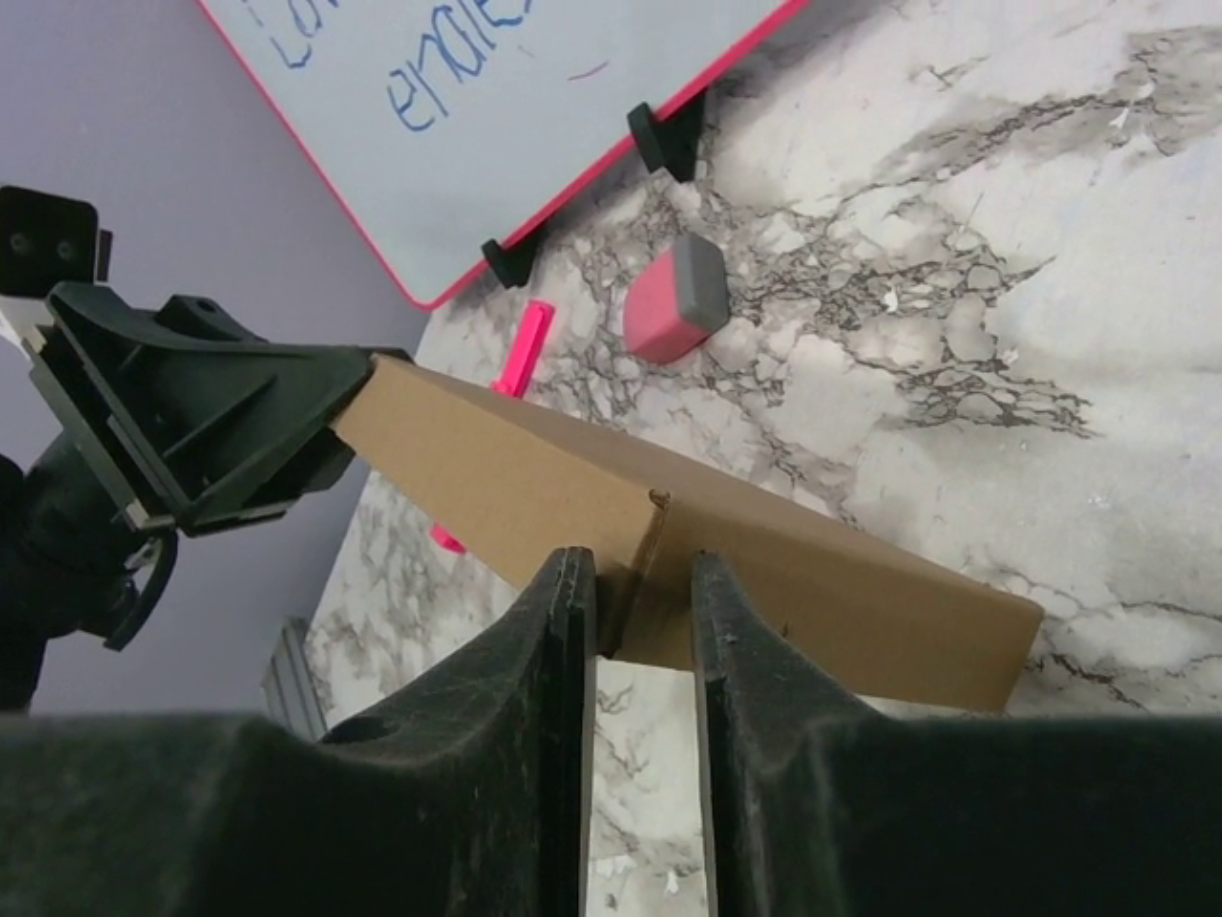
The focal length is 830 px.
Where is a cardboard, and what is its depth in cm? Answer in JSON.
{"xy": [535, 482], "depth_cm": 17.6}
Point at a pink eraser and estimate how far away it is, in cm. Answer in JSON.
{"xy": [676, 304], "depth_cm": 35.2}
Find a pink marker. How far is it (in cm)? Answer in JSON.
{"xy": [535, 310], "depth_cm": 49.5}
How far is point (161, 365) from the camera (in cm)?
30.0
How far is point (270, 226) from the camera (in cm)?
62.8
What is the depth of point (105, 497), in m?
0.313
